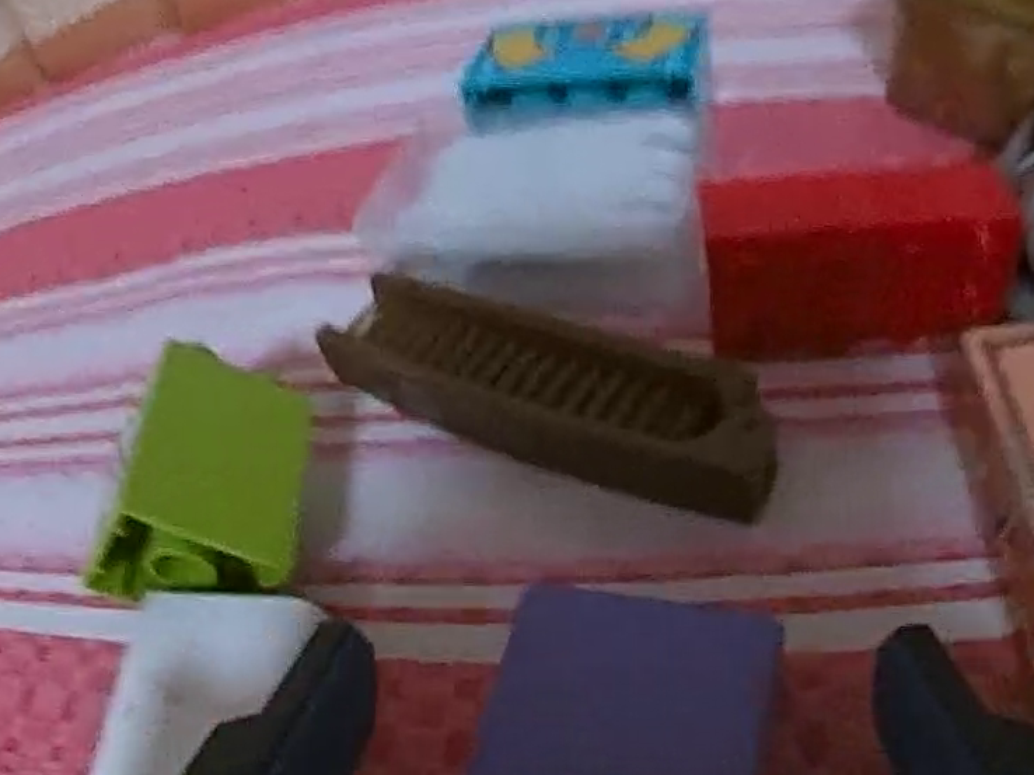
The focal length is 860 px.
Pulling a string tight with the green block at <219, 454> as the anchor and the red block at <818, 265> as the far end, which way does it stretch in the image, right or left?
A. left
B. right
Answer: B
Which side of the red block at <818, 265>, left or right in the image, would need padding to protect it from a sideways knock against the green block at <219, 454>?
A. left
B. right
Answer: A
